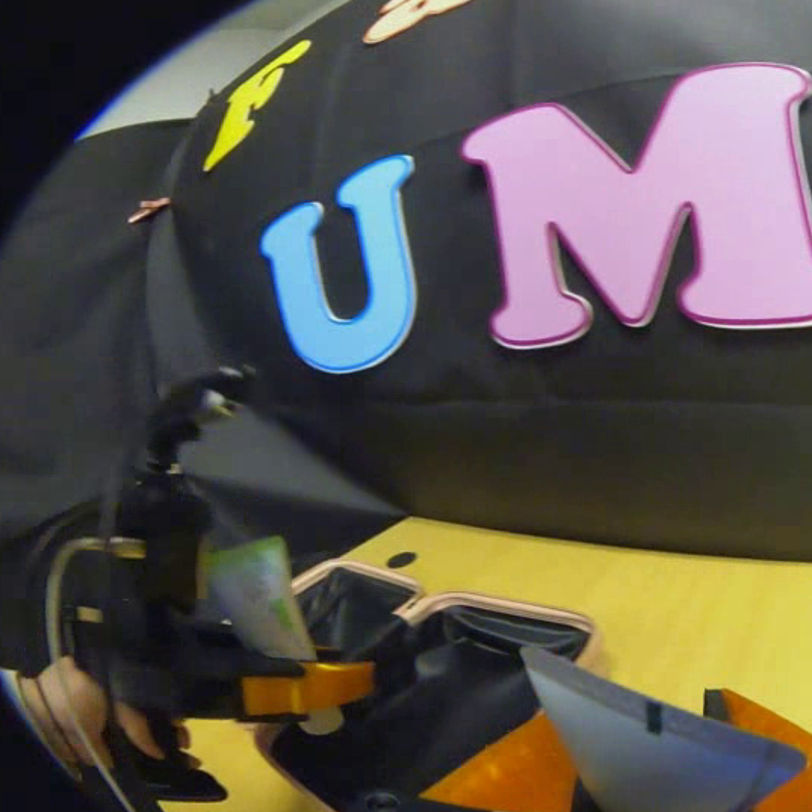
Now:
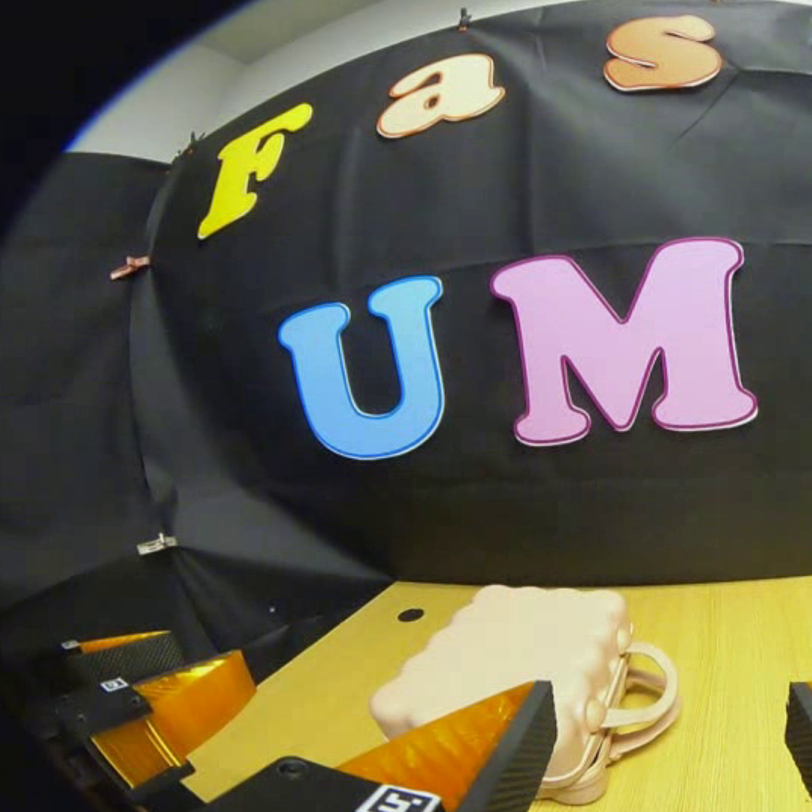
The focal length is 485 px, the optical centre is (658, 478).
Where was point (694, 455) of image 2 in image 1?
[751, 371]
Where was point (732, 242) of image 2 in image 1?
[794, 69]
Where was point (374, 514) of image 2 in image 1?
[371, 439]
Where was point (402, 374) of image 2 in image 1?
[371, 269]
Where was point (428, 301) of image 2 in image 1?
[396, 182]
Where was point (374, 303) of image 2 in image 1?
[343, 194]
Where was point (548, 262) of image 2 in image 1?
[530, 113]
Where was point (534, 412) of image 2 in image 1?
[515, 301]
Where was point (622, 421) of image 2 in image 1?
[635, 311]
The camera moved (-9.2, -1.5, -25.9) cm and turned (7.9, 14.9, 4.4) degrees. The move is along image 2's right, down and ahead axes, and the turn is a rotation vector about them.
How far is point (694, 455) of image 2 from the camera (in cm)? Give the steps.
In image 1: (751, 371)
Lens distortion: too large to triangulate
Depth ≈ 72.0 cm
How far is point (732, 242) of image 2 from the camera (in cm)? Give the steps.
In image 1: (794, 69)
Lens distortion: too large to triangulate
Depth ≈ 59.9 cm
